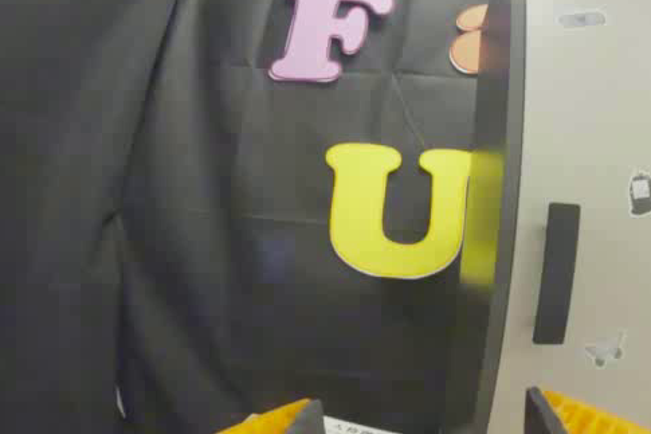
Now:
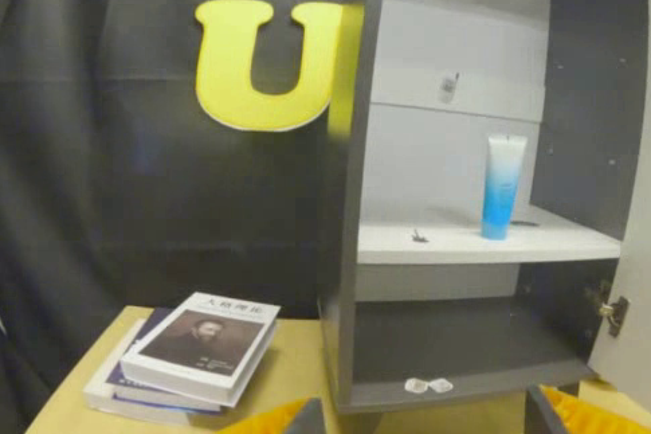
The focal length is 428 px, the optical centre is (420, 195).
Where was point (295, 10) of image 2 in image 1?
[423, 157]
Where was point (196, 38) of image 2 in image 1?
[328, 182]
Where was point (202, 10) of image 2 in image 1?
[331, 153]
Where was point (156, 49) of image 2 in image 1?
[288, 189]
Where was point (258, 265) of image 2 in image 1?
[383, 398]
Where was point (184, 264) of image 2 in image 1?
[314, 388]
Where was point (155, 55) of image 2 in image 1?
[288, 196]
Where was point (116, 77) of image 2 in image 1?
[250, 212]
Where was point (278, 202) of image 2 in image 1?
[411, 339]
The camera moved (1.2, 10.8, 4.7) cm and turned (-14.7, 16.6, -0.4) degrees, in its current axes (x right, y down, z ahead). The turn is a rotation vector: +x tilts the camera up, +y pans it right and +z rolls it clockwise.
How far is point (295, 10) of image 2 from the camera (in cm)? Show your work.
Match in image 1: (423, 157)
Lens distortion: too large to triangulate
Depth ≈ 82.9 cm
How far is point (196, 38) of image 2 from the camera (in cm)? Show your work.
Match in image 1: (328, 182)
Lens distortion: too large to triangulate
Depth ≈ 77.2 cm
